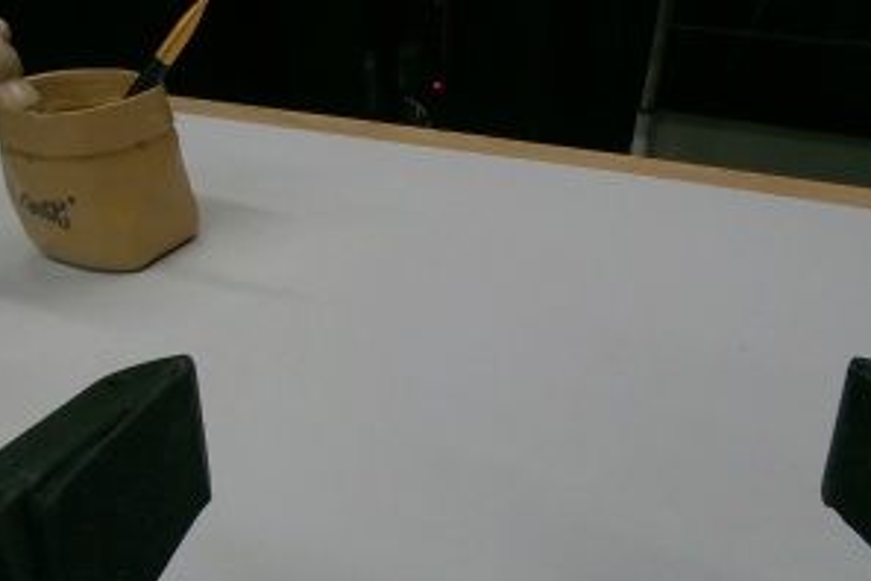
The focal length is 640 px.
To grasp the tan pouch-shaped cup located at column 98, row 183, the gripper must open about 8.0 centimetres.
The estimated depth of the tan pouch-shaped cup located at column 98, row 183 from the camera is 27.8 centimetres.
